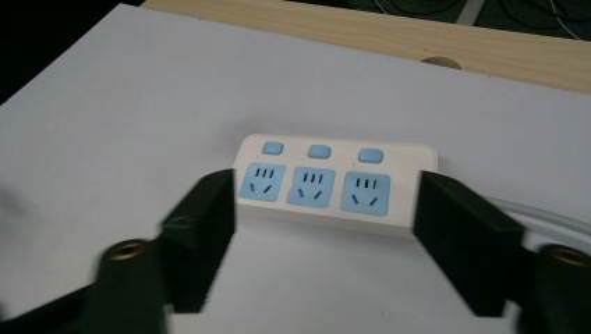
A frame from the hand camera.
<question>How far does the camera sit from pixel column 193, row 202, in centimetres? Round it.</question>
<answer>It's 8 cm away.</answer>
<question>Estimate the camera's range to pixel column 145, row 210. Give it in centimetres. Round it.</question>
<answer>Its depth is about 30 cm.</answer>
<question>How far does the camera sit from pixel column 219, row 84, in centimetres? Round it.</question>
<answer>37 cm or so.</answer>
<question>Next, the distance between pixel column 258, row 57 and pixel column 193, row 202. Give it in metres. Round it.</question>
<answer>They're about 0.33 m apart.</answer>
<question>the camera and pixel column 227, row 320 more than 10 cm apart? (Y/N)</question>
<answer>Y</answer>
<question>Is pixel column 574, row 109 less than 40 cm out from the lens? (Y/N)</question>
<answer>Y</answer>
